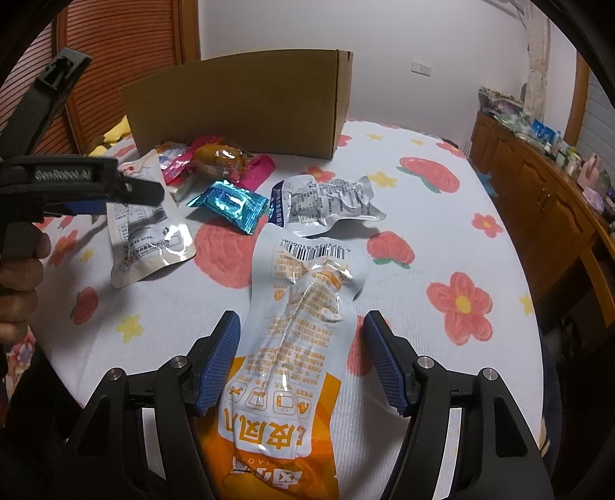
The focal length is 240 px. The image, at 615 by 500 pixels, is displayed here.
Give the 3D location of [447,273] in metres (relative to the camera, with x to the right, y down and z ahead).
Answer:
(0.104, 0.013, 0.144)

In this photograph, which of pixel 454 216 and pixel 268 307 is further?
pixel 454 216

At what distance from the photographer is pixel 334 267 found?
0.129 m

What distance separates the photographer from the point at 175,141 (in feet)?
0.863

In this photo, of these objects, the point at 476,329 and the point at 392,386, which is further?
the point at 476,329

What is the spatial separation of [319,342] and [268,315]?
0.094 ft

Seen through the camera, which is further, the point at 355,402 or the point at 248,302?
the point at 248,302

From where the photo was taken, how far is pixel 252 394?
8.3 cm

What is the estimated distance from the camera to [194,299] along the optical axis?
0.442 ft

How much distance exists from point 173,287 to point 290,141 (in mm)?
190

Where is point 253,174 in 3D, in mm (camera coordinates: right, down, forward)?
(-45, -76, 213)

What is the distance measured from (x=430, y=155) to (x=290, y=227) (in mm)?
242

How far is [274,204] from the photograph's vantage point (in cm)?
18.6

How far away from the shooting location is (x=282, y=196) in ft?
0.612

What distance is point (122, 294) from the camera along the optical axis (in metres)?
0.134

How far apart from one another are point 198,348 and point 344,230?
5.00 inches

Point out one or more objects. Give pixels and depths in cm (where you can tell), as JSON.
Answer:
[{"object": "silver pouch", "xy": [327, 200], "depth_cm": 16.8}, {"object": "box", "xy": [246, 104], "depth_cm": 20.9}, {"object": "wooden sideboard", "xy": [546, 185]}]

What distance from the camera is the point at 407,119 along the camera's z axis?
167.4 cm
